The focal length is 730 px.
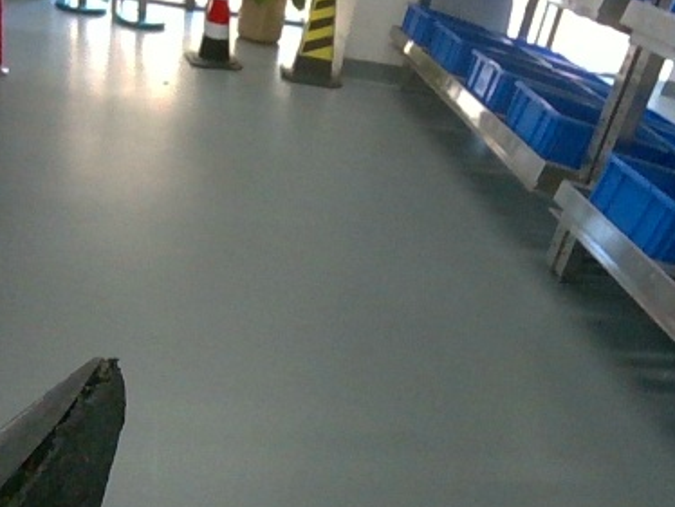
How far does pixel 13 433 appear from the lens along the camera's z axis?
3.14 inches

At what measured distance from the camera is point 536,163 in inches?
95.29

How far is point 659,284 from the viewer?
181.9cm

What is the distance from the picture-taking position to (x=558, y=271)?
2501mm

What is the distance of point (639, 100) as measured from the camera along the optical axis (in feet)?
7.185

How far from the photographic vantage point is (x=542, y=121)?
96.91 inches

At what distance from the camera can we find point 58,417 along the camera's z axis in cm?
8.4

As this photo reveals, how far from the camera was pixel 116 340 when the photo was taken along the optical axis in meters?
1.730

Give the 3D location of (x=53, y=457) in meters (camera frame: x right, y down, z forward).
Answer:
(-0.031, 0.022, 0.078)

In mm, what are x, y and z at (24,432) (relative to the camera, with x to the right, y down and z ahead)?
(-36, 20, 82)

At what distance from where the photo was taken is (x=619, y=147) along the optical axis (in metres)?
2.270
